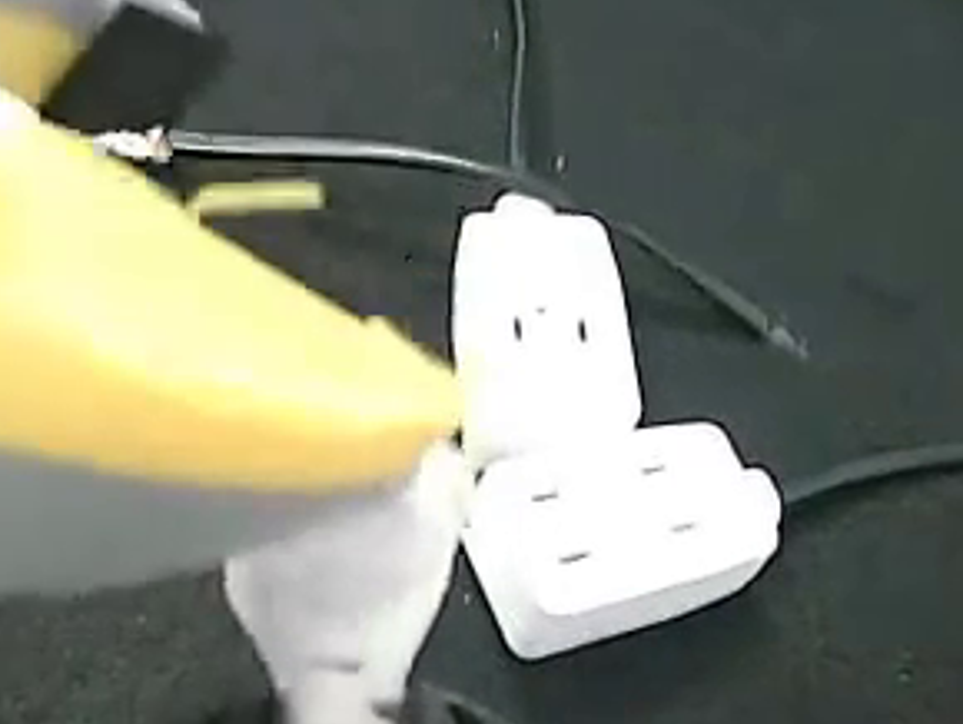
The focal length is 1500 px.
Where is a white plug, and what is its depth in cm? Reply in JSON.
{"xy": [615, 536], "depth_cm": 25.2}
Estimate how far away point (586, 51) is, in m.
0.34
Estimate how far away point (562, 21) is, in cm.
34.0
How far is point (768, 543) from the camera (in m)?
0.26
